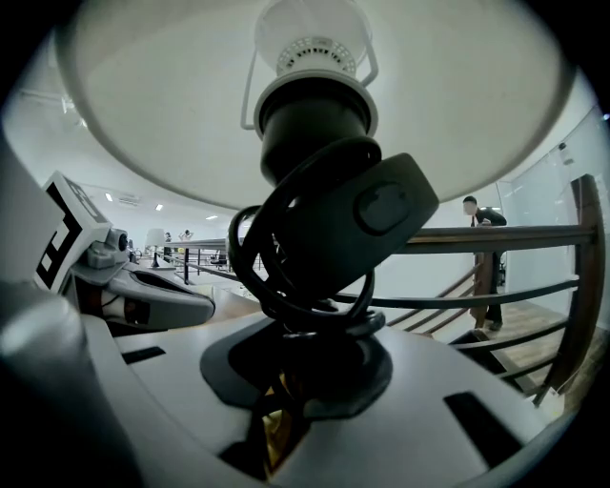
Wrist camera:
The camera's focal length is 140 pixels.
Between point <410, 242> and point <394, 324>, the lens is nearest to point <410, 242>.
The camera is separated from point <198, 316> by 0.11 m.
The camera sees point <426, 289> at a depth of 1.49 m.
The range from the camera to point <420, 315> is 1.43 m.
